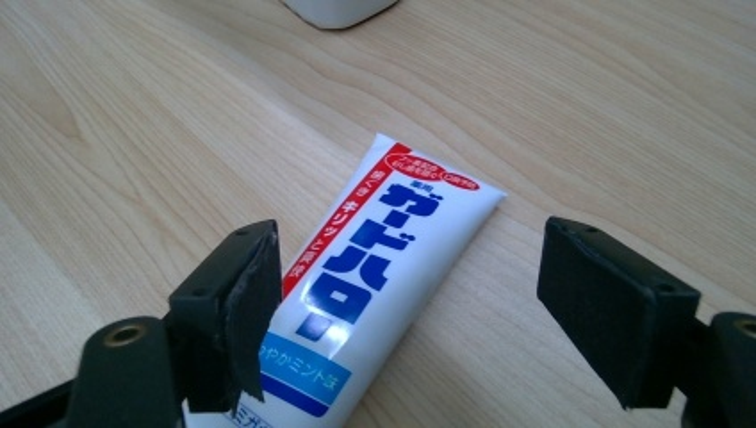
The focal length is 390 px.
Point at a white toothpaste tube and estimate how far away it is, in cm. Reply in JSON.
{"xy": [407, 214], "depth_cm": 14.1}
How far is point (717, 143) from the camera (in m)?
0.187
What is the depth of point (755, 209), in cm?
17.0
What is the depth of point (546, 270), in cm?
9.1
